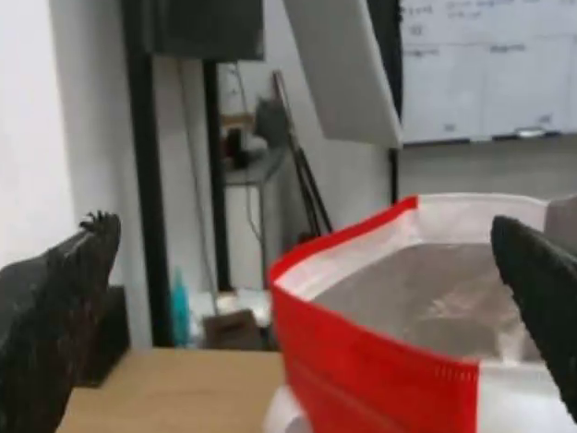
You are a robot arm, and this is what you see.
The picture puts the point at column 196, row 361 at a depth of 0.79 meters.
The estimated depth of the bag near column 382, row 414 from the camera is 0.19 meters.
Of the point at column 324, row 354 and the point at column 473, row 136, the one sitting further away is the point at column 473, row 136.
